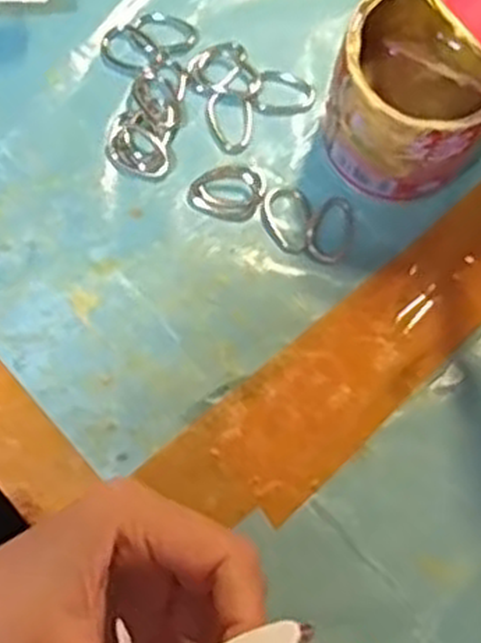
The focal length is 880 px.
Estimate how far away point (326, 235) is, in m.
0.373
